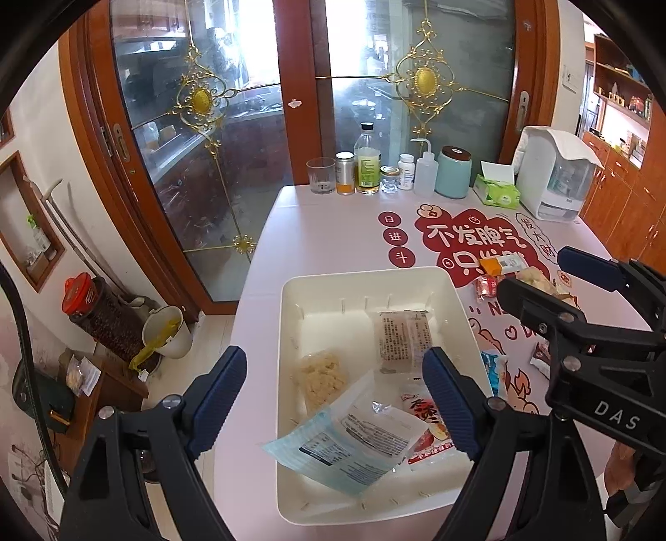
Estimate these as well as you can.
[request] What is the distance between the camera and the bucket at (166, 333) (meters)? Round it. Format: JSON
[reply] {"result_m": 1.08}
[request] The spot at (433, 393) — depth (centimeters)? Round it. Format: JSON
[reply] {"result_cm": 10}
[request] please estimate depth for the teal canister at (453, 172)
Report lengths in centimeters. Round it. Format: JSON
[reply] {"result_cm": 60}
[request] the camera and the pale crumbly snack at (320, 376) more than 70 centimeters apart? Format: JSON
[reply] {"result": false}
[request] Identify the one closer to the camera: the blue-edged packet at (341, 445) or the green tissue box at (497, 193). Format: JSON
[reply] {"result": "blue-edged packet"}
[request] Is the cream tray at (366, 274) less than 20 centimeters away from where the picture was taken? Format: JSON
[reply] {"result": false}
